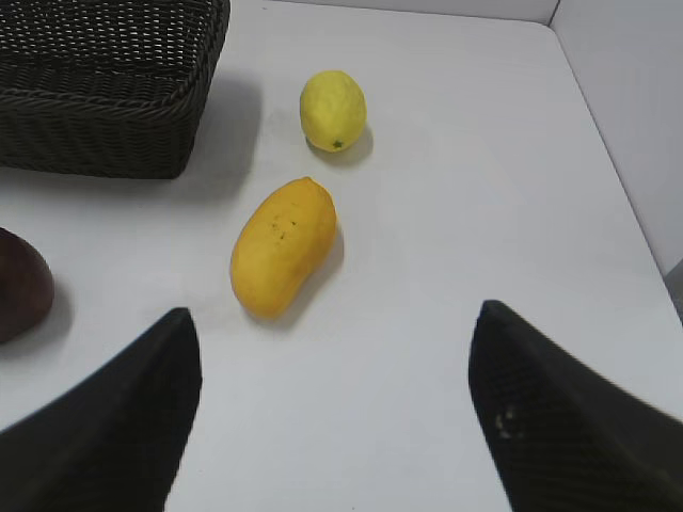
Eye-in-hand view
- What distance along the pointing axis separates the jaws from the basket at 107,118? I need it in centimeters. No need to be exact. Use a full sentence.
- In the pointing direction, the distance still to close between the jaws and the basket at 107,118 is 29 centimeters.
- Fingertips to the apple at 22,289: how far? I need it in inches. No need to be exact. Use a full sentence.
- Measured from the fingertips, the apple at 22,289 is 12 inches away.
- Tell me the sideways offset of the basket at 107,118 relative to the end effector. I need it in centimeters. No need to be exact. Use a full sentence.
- The sideways correction needed to align the end effector with the basket at 107,118 is 16 centimeters left.
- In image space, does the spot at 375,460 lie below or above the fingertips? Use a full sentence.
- The spot at 375,460 appears below the fingertips in the 2D image.
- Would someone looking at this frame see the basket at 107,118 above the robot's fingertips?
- Yes.
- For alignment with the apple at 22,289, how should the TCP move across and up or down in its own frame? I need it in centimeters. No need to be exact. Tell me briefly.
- Go 20 centimeters left and 10 centimeters down.
